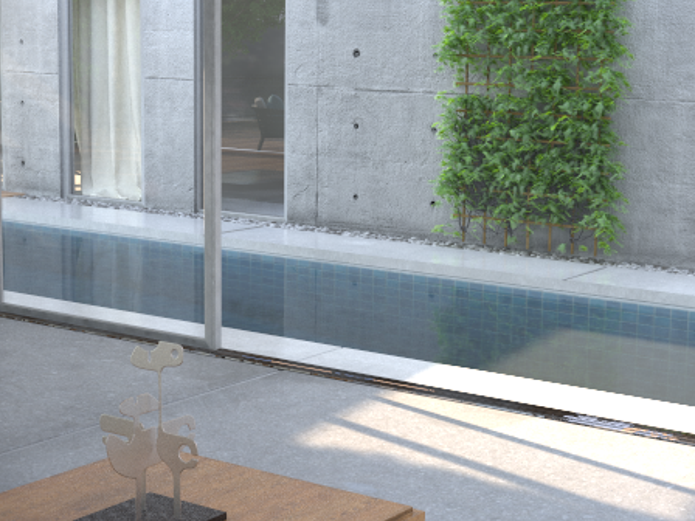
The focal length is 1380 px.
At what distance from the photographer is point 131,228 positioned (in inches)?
308

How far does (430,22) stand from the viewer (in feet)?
37.2

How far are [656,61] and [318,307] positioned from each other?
3277 millimetres

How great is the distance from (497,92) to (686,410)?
5.10 m

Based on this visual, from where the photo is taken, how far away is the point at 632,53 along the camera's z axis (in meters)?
10.1

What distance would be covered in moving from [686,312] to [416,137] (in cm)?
336

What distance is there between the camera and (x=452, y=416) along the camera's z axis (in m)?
6.29

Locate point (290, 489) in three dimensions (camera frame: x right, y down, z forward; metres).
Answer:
(-0.17, 0.69, 4.20)

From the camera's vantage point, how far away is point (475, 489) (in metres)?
5.28

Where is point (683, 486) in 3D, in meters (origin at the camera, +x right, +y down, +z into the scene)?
(1.31, 0.88, 5.31)

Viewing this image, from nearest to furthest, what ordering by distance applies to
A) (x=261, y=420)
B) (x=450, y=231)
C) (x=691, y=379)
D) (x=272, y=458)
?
(x=272, y=458) → (x=261, y=420) → (x=691, y=379) → (x=450, y=231)

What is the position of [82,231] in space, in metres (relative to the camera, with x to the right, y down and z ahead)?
(-1.52, -0.17, 8.07)

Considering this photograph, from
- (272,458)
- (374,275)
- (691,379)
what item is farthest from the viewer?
(374,275)

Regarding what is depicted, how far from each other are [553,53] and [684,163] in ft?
4.32

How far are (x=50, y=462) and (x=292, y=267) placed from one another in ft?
16.9

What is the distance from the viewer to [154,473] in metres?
4.35

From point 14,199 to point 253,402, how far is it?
263 cm

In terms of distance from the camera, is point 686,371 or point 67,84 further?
point 67,84

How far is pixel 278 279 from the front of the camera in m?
10.1

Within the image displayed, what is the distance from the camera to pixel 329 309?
29.6 ft

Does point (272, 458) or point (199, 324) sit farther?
point (199, 324)

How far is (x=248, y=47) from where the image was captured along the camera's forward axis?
12.6 metres

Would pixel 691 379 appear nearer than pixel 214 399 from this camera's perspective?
No
